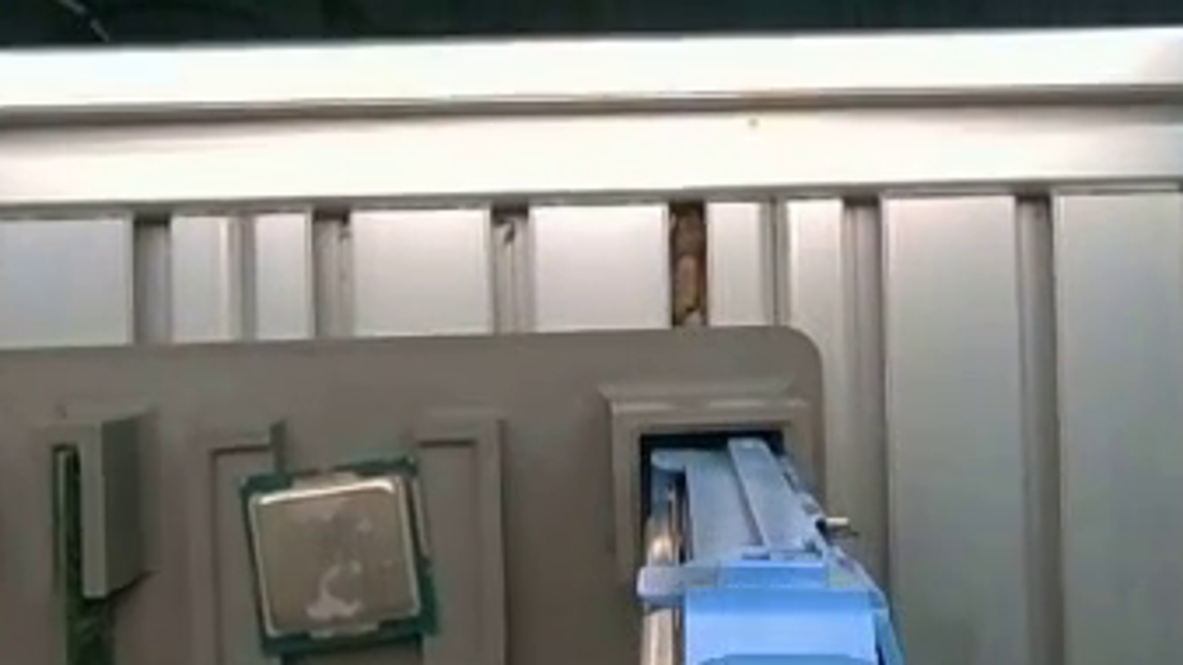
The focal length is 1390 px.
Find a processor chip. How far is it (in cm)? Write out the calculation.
Pixel: (337, 540)
Edge pixels: (326, 472), (349, 641)
Apparent size = sqrt((349 - 326)**2 + (641 - 472)**2) = 171 px
Physical size ~ 3.6 cm
Depth = focal length * physical size / apparent size = 1390 * 3.6 / 171 = 29.3 cm
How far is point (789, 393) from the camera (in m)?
0.30
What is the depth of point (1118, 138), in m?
0.32
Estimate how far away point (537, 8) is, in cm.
117.6
